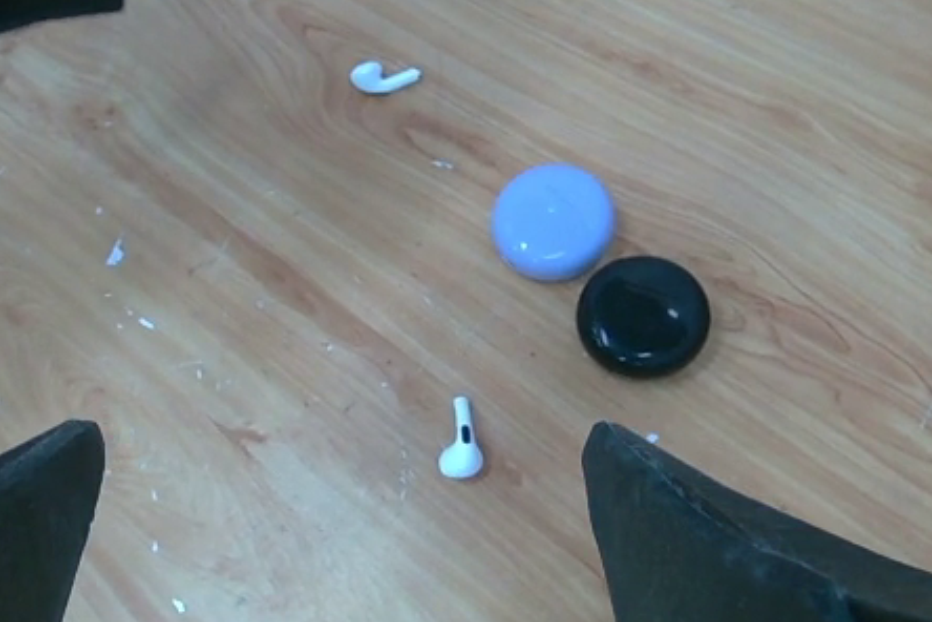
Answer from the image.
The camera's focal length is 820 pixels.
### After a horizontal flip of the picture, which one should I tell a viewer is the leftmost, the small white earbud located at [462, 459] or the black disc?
the black disc

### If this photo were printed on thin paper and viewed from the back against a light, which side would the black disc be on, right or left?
left

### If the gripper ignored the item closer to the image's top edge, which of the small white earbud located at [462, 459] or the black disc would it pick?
the small white earbud

